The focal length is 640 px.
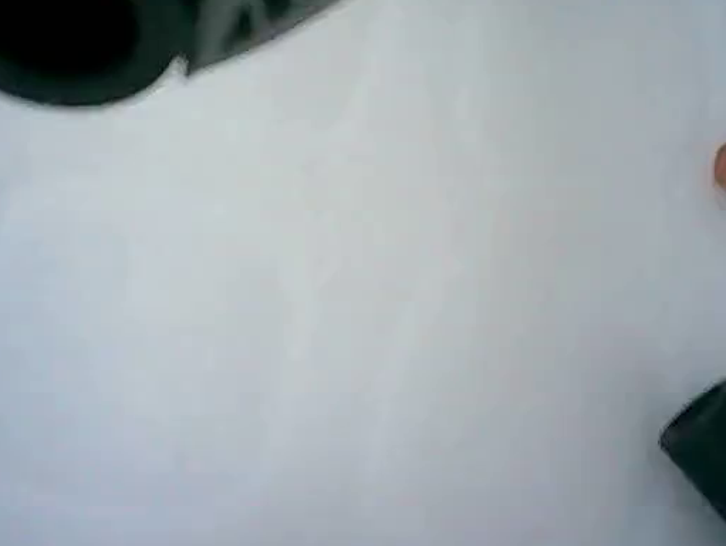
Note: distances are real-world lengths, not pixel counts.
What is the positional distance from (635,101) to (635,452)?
0.136 metres

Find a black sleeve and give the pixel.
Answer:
(39, 12)

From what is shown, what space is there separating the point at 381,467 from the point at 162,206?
0.138 meters

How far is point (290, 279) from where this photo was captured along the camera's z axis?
0.826 ft

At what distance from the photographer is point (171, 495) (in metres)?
0.278

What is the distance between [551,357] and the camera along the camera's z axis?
0.257 m

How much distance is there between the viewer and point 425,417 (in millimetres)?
265

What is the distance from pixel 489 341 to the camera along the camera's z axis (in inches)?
10.09

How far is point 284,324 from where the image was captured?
25.7 centimetres

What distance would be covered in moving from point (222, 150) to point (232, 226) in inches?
1.16

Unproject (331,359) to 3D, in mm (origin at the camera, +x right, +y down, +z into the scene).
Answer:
(-13, 34, 260)

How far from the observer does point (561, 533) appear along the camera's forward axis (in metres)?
0.274

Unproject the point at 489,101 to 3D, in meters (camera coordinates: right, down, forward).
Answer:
(0.046, -0.062, 0.233)

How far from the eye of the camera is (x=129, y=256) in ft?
0.828

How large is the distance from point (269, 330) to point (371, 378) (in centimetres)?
4.5
